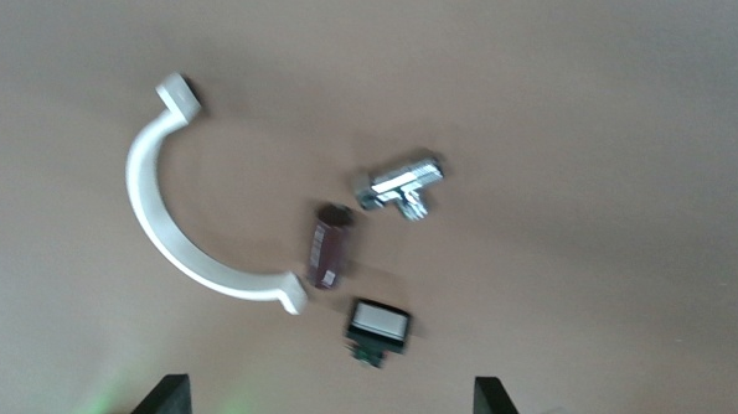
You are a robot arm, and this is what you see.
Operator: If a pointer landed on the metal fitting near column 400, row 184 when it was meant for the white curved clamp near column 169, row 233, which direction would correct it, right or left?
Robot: left
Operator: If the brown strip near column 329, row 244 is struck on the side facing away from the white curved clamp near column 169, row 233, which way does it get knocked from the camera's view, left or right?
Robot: left
